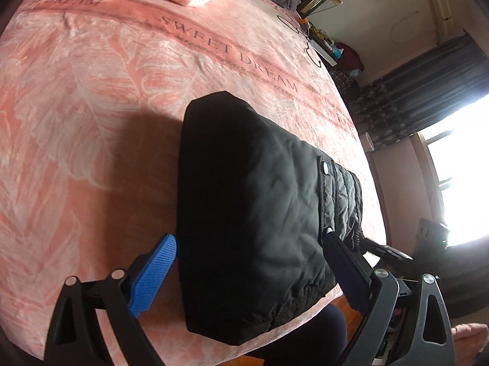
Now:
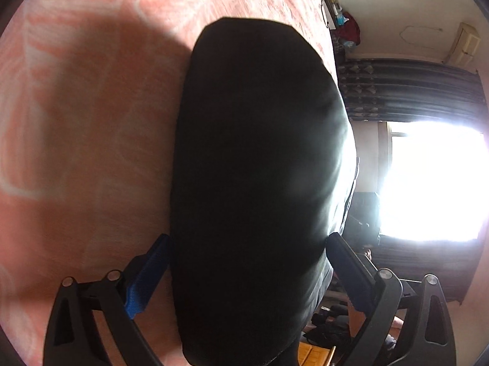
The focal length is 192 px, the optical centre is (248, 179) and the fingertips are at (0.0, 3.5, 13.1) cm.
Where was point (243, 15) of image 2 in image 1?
[216, 91]
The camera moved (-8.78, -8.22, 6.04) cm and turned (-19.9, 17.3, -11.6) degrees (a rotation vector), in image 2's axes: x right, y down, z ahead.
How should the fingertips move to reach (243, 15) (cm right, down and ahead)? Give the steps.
Match in image 1: (216, 91)
Lens distortion: large, but it mostly cancels out here
With the camera's turn undone = (216, 91) rotated by (19.9, -17.3, 11.6) degrees = (167, -42)
Parallax in x = 167 - 243 = -76 px
Pixels from centre = 167 - 248 = -81 px
Depth = (focal length · move right - pixels from centre · move ahead) / parallax = (192 · (-8.78) - (-81) · 6.04) / (-76) = (-1685.76 - (-489.24)) / (-76) = -1196.52 / (-76) = 15.7 cm
Right of the camera ≈ -0.6 cm
Down from the camera ≈ -18.7 cm
From the fingertips = (right, down, depth) - fingertips = (-0.6, -18.7, 15.7) - (0.0, 3.5, 13.1) = (-0.6, -22.2, 2.6) cm
Is that point where the fingertips would close? no
